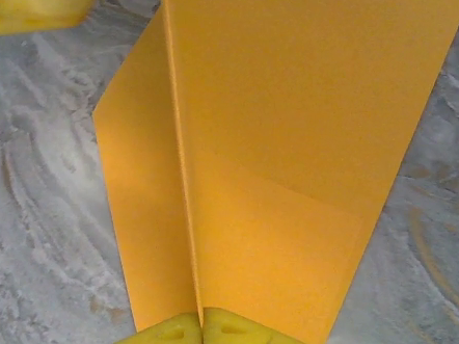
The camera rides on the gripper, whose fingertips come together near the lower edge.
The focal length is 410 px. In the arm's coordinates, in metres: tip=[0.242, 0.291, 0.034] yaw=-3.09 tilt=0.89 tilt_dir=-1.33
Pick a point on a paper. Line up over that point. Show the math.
Paper: at (307, 37)
Going straight down, the gripper lands at: (217, 335)
Error right in the picture ~ 0.035 m
Error up in the picture ~ 0.089 m
Picture right, in the arm's axes = (cos(yaw), sin(yaw)) = (cos(-3.09), sin(-3.09)) = (-0.999, -0.052)
Picture up, in the arm's axes = (-sin(yaw), cos(yaw)) = (0.052, -0.999)
Move = error right * picture right + error up * picture up = 0.035 * (-0.999, -0.052) + 0.089 * (0.052, -0.999) = (-0.030, -0.091) m
Goal = tip + move = (0.242, 0.291) + (-0.030, -0.091) = (0.212, 0.200) m
Length of the move = sqrt((-0.030)**2 + (-0.091)**2) = 0.096 m
Already lined up (within 0.02 m)? 0.096 >= 0.02, so no
